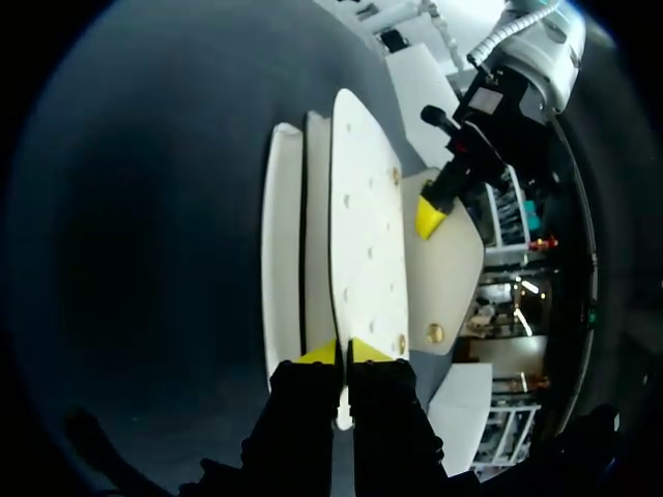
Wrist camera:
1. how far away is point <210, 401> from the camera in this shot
8.4 cm
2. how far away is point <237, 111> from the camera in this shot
11.4 cm
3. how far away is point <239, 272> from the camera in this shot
11.5 cm
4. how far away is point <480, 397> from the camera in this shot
36.3 cm
